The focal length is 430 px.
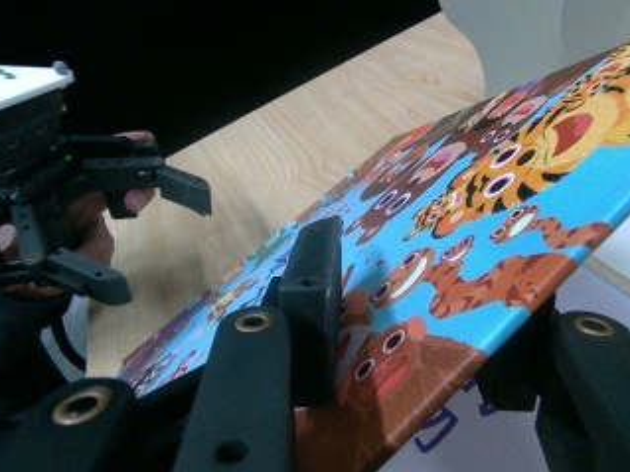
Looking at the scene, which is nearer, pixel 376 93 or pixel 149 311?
pixel 149 311

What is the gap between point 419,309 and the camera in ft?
0.267

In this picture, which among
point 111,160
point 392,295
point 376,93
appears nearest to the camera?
point 392,295

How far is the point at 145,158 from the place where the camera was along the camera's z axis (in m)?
0.300

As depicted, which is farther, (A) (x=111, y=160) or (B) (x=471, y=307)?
(A) (x=111, y=160)

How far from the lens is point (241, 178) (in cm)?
45.3

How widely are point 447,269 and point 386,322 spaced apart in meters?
0.017

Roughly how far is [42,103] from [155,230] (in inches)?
8.05

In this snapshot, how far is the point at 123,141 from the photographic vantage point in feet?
0.992

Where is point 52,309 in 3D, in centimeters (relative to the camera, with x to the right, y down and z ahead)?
(-19.7, 5.5, 34.3)

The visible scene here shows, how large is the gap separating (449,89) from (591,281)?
268mm

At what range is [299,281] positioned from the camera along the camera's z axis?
81 millimetres

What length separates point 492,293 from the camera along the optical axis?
2.71 inches

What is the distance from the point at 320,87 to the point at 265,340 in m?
0.510

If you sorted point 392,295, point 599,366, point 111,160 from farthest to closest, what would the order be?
point 111,160 > point 392,295 > point 599,366

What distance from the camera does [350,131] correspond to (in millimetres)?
441

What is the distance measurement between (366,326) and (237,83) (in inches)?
30.09

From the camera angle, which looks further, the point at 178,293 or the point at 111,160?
the point at 178,293

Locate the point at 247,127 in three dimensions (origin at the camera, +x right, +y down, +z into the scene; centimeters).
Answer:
(-8.0, -13.2, 53.2)

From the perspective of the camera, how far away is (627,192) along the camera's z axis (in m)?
0.063

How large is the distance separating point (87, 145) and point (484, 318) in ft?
0.972

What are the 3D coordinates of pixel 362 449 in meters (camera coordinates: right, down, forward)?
(0.007, 0.032, 0.064)

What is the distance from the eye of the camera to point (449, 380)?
6.1 cm
